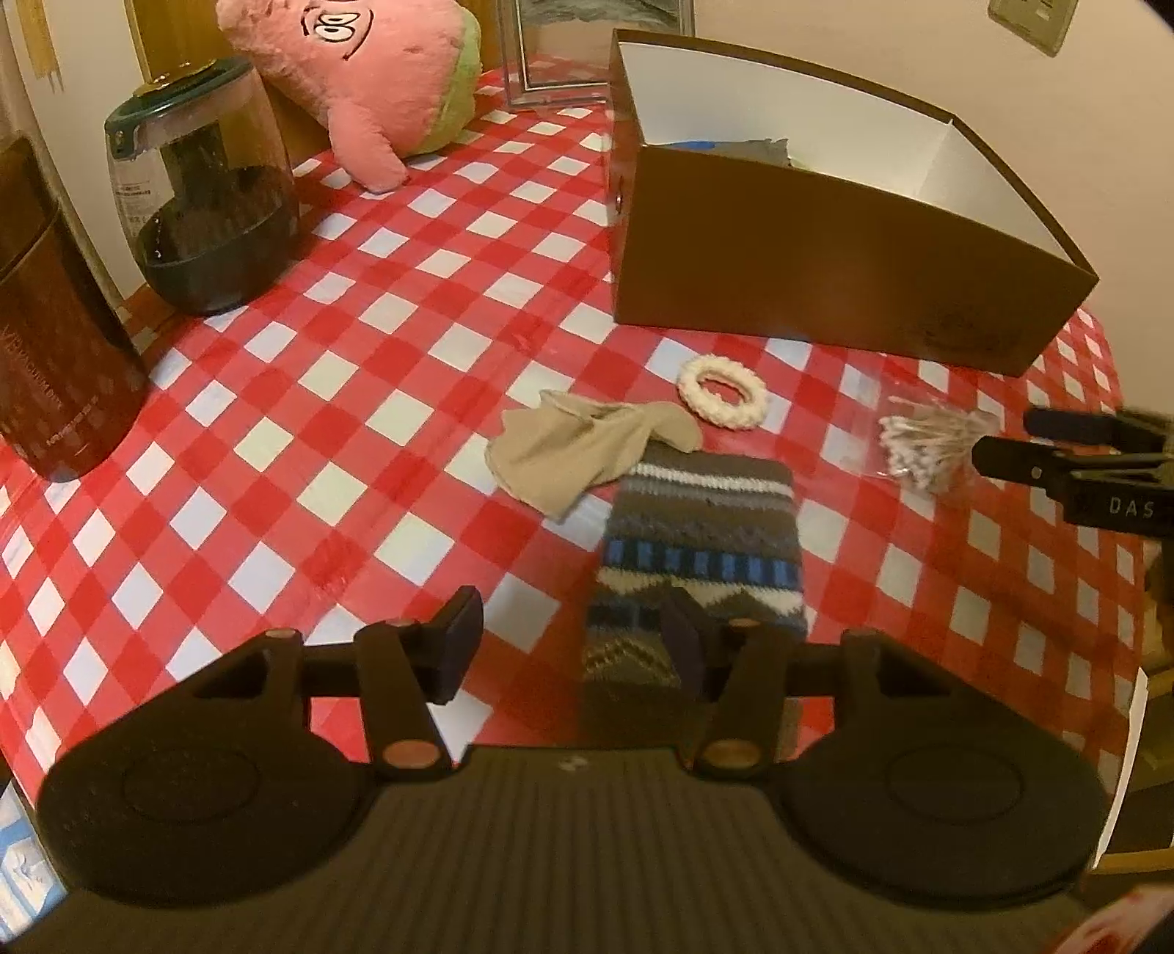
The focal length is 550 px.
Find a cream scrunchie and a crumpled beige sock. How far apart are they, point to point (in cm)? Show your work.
Cream scrunchie: pixel (723, 382), depth ≈ 29.3 cm
Crumpled beige sock: pixel (579, 448), depth ≈ 24.6 cm
Gap across the image ≈ 8.9 cm
Depth gap = 29.3 - 24.6 = 4.7 cm
Distance = sqrt(gap across the image^2 + depth gap^2) = sqrt(8.9^2 + 4.7^2) = 10.1 cm
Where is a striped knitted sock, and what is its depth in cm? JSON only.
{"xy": [698, 529], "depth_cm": 23.7}
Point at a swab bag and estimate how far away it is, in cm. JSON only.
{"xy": [932, 439], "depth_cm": 27.3}
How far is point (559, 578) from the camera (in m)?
0.236
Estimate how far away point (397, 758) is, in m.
0.059
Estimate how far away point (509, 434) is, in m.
0.244
